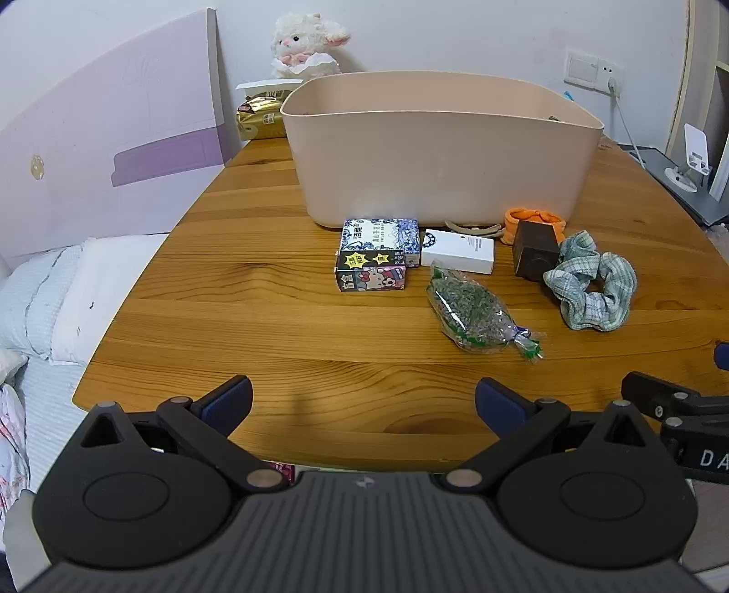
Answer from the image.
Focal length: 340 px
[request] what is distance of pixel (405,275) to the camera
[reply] about 276 mm
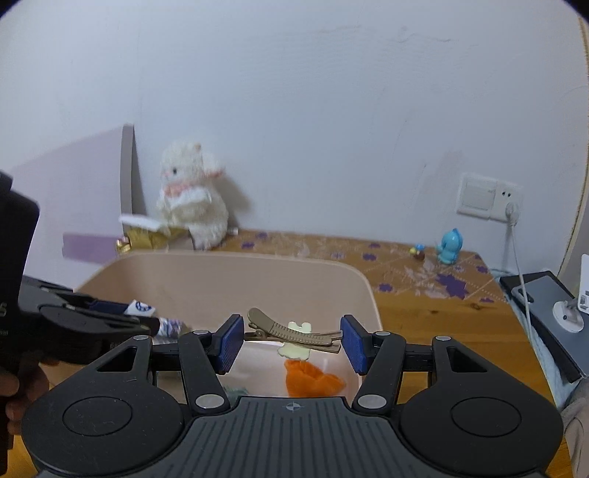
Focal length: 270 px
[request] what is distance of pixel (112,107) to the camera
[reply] about 559 mm
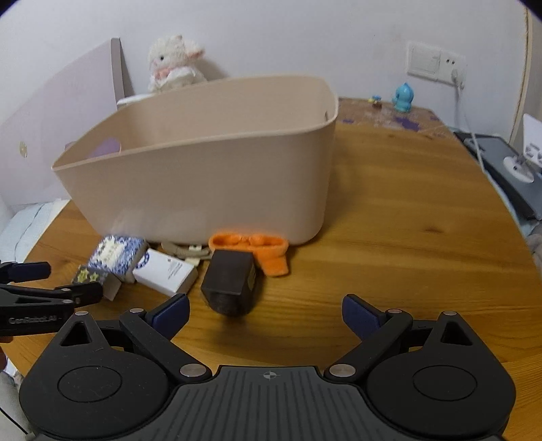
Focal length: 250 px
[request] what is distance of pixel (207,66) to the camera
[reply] about 556 mm
